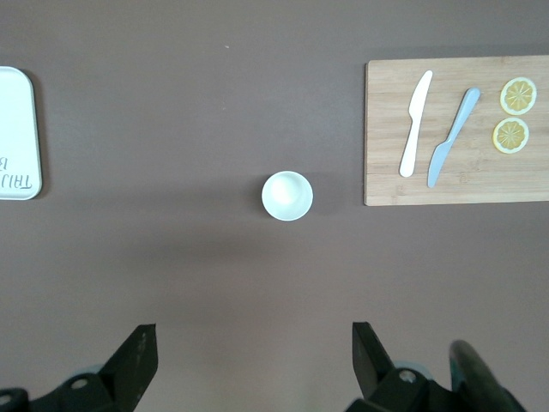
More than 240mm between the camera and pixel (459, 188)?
yes
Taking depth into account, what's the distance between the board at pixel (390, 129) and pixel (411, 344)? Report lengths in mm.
406mm
